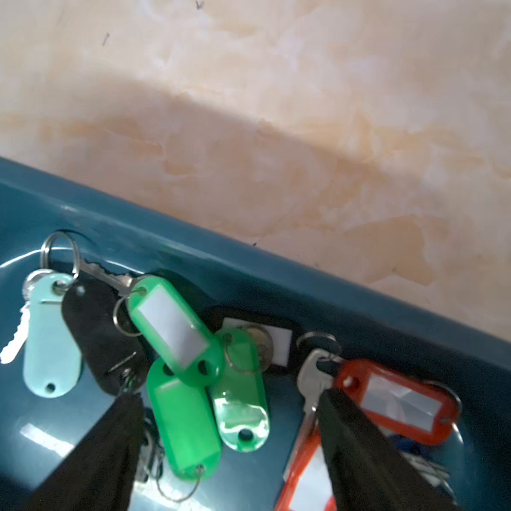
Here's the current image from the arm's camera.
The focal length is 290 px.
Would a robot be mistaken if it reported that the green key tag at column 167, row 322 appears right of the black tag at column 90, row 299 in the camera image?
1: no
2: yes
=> 1
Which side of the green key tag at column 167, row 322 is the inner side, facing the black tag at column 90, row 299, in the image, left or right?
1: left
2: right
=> 1
